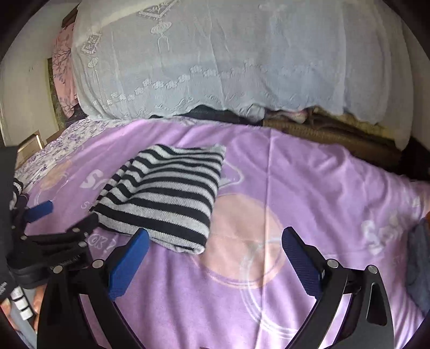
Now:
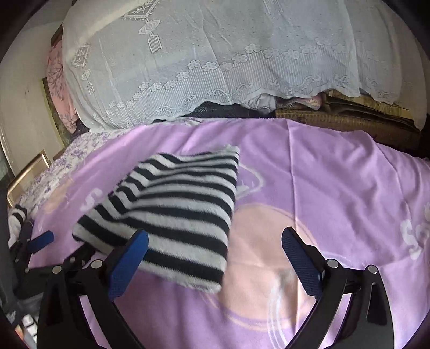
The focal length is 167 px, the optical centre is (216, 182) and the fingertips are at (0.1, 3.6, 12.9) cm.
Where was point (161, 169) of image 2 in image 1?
[159, 158]
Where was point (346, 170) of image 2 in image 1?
[316, 175]
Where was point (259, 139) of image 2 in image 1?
[244, 143]
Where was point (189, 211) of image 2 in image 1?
[182, 192]
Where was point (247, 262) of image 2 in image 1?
[225, 235]
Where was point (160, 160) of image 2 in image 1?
[158, 150]
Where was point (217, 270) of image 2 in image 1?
[201, 237]
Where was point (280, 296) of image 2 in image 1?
[251, 262]
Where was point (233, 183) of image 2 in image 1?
[218, 174]
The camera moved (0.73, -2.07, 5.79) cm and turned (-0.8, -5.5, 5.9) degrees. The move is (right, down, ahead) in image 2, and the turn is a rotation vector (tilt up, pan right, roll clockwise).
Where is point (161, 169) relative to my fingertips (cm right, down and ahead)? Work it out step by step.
Match in image 1: (159, 158)
Lens distortion: too large to triangulate
Depth by eye ≈ 28.6 cm
Right of the camera ≈ -9.7 cm
Down from the camera ≈ -2.3 cm
From the fingertips = (right, down, depth) − fingertips = (-9.7, -2.3, 28.6) − (0.1, 3.6, 12.9) = (-9.8, -5.9, 15.7) cm
Is that point where the fingertips would close? no
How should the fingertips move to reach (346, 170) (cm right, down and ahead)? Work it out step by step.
Match in image 1: (316, 175)
Lens distortion: noticeable, but triangulation still works here
With the camera's turn undone = (316, 175) rotated by (0.8, 5.5, -5.9) degrees = (338, 160)
Disparity in y = 160 − 170 = -10 px
Pixels from centre = 160 − 182 = -22 px
Depth = (focal length × move down − pixels from centre × move ahead) ÷ disparity = (167 × (-2.07) − (-22) × 5.79) ÷ (-10) = (-345.69 − (-127.38)) ÷ (-10) = -218.31 ÷ (-10) = 21.8 cm
Right of the camera ≈ 22.2 cm
Down from the camera ≈ -2.0 cm
From the fingertips = (right, down, depth) − fingertips = (22.2, -2.0, 21.8) − (0.1, 3.6, 12.9) = (22.1, -5.6, 8.9) cm
Is that point where the fingertips would close? no
